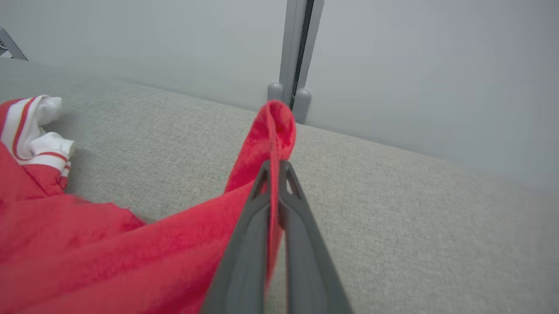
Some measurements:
Query: Could you tell me how far apart the spot at 226,80 and the spot at 116,206 really are (centimetres)?
Result: About 45.7 centimeters, straight-line.
Query: What depth would a depth sensor at the camera report for the spot at 169,26 (centimetres)?
Result: The camera is 47.7 centimeters from the spot at 169,26.
Query: Compute the norm of the vector from the spot at 495,38 to the spot at 504,135. In centimetres, please.
Result: My estimate is 23.6 centimeters.
Query: How far is it from the spot at 463,131 over to the spot at 346,237 (centimetres)?
Result: Estimated: 48.8 centimeters.
Query: Need to know how much deeper the spot at 226,80 is than the spot at 116,206. In centimetres, please.
Result: 39.4 centimeters more distance.
Query: Does the spot at 495,38 or the spot at 346,237 sit farther from the camera?
Result: the spot at 495,38
Query: Camera distance of the spot at 463,131 (centimetres)?
Result: The depth is 47.1 centimeters.
Query: Range to the spot at 504,135 (centimetres)?
Result: That's 44.8 centimeters.
